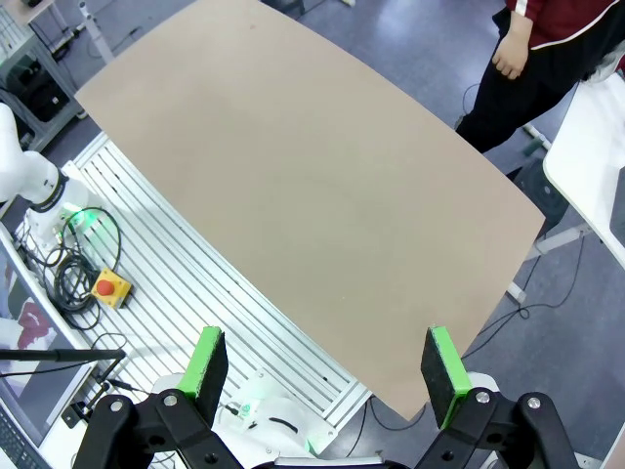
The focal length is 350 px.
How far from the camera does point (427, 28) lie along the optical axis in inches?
81.29

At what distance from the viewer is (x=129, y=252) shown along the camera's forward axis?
833 millimetres

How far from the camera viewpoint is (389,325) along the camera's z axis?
0.685m

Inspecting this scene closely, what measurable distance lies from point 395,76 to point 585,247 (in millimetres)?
1562

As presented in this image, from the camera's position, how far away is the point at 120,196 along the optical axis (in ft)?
2.848

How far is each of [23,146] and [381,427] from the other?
8.172 ft

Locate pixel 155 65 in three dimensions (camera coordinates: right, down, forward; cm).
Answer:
(-43.7, -48.7, 82.1)

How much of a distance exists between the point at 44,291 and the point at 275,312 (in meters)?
0.650

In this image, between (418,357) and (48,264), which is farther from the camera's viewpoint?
(48,264)

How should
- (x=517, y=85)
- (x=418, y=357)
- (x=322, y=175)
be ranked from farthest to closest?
(x=517, y=85) > (x=322, y=175) > (x=418, y=357)

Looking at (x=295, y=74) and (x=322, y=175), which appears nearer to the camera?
(x=322, y=175)

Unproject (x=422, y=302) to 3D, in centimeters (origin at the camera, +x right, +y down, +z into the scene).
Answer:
(22.1, 12.1, 69.9)

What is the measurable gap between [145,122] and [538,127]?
2.218 meters

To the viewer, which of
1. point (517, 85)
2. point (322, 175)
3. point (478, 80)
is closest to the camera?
point (322, 175)

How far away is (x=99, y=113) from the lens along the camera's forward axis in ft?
2.550

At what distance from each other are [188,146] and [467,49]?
217.0 centimetres

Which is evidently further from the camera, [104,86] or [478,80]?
[478,80]

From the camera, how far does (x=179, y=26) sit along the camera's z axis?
2.830 ft

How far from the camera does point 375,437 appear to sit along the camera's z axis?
1456 mm

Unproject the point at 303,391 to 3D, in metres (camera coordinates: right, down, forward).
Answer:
(-0.027, 0.343, 0.773)

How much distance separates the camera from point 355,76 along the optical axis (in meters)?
0.833

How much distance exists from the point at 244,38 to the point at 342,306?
0.750 m

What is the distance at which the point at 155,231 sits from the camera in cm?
84.9
